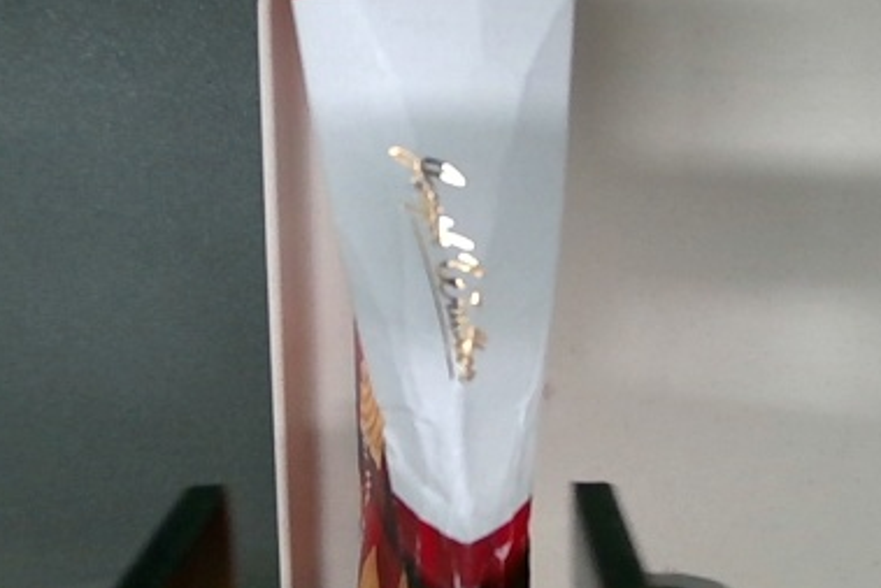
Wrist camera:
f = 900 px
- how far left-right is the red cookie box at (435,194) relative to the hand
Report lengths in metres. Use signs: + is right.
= +0.009
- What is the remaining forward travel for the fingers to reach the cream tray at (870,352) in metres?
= 0.069
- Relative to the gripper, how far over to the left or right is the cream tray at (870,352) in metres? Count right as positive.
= +0.118
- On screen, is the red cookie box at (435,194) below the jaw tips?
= no
